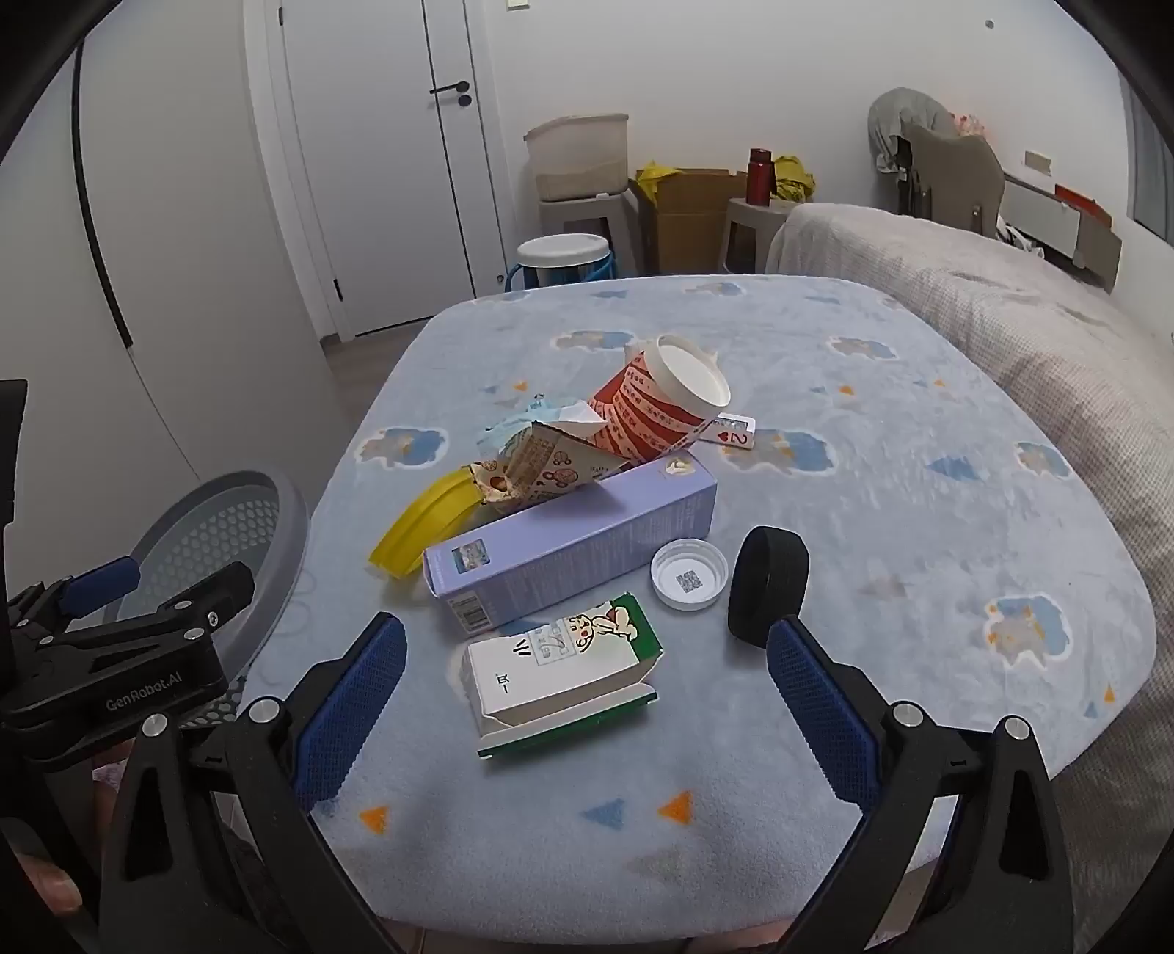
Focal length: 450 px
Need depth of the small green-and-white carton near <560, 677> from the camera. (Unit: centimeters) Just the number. 17.4
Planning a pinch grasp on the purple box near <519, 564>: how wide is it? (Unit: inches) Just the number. 2.0
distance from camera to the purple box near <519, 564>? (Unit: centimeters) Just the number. 20.1
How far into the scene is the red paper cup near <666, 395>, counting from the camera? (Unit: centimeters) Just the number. 22.0
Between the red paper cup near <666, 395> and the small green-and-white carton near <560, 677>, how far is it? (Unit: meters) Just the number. 0.142
